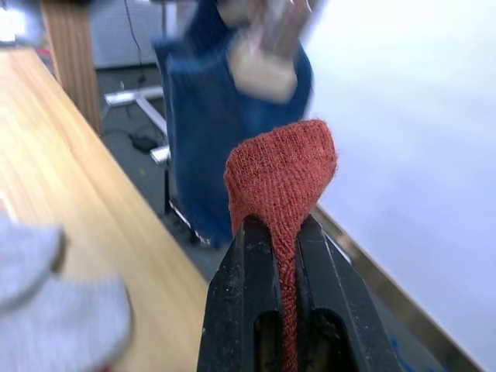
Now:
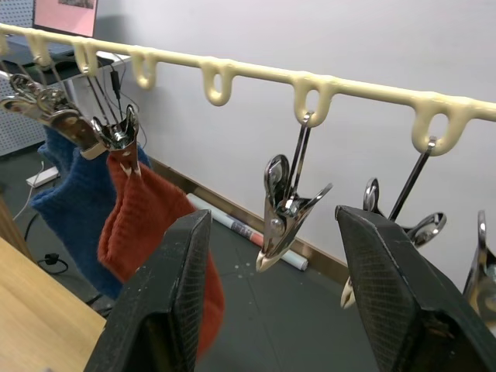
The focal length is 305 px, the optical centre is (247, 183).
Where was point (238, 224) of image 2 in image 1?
hidden
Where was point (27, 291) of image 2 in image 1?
[109, 193]
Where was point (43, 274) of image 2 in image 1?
[126, 181]
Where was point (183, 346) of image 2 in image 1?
on the gripper
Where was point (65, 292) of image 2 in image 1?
[144, 206]
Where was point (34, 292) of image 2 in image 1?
[115, 196]
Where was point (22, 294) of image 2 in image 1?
[104, 194]
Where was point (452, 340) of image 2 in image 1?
on the gripper
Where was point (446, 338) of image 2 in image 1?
on the gripper
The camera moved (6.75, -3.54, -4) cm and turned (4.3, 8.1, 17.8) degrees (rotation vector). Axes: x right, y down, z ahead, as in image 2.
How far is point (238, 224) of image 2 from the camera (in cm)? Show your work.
In image 1: hidden, so can't triangulate
Depth by eye ~ 125.3 cm
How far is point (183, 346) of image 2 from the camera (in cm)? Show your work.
In image 1: it moves with the camera, so can't triangulate
Depth by eye ~ 6.5 cm
